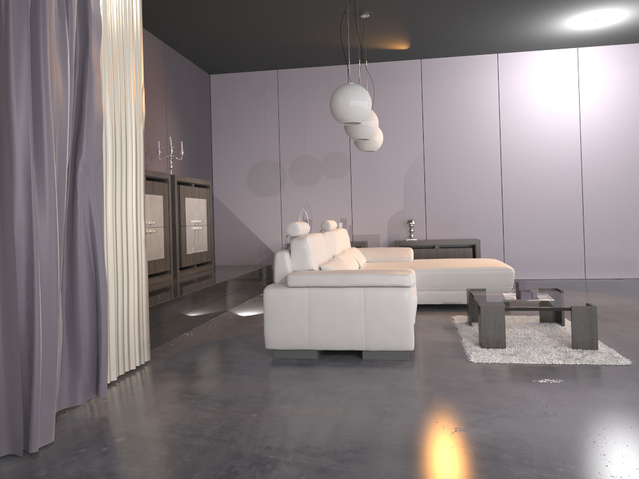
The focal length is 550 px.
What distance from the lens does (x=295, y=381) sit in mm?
2984

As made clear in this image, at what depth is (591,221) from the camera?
7122mm

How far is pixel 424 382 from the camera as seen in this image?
2.91 meters

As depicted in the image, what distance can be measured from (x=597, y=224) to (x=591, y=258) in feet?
1.44

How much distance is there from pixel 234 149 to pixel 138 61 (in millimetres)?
4447

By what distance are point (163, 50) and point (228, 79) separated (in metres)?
1.53

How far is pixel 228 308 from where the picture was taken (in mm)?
5432

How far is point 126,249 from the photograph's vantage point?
3228 mm

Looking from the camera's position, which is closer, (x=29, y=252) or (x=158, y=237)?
(x=29, y=252)

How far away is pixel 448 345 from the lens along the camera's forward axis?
3716mm

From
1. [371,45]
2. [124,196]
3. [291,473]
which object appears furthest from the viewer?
[371,45]

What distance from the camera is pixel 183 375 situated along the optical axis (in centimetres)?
315

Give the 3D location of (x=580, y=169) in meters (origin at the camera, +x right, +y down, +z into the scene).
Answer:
(3.37, -0.56, 7.15)

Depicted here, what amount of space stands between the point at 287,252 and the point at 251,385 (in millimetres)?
1022

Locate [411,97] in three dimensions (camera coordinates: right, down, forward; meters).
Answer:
(1.25, -1.56, 7.51)

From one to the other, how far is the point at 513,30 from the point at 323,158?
114 inches

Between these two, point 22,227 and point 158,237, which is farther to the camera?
point 158,237

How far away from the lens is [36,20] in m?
2.26

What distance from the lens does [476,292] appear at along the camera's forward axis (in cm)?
425

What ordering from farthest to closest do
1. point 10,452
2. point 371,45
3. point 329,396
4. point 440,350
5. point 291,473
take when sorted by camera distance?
point 371,45
point 440,350
point 329,396
point 10,452
point 291,473

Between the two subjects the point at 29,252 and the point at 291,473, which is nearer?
the point at 291,473

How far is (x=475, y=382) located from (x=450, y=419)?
567 mm

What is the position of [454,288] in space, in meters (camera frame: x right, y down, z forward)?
(1.24, 0.70, 5.05)
